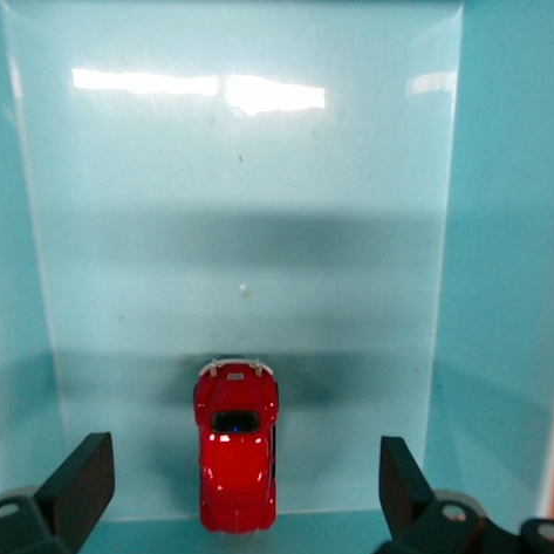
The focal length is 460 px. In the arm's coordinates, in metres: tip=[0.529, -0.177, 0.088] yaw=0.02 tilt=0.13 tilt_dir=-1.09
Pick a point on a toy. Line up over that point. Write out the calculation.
Toy: at (234, 389)
Spot straight below the gripper: (249, 347)
Gap right in the image ≈ -0.007 m
Gap up in the image ≈ -0.010 m
Image right, in the arm's axes = (cos(yaw), sin(yaw)) = (cos(0.02), sin(0.02)) = (1.000, 0.020)
Image up, in the arm's axes = (-sin(yaw), cos(yaw)) = (-0.020, 1.000)
Move = gap right * image right + gap up * image up = -0.007 * (1.000, 0.020) + (-0.010) * (-0.020, 1.000) = (-0.007, -0.010) m
New position = tip + move = (0.529, -0.177) + (-0.007, -0.010) = (0.522, -0.187) m
Length of the move = sqrt((-0.007)^2 + (-0.010)^2) = 0.012 m
Lined up before moving (within 0.02 m)? 0.012 < 0.02, so yes
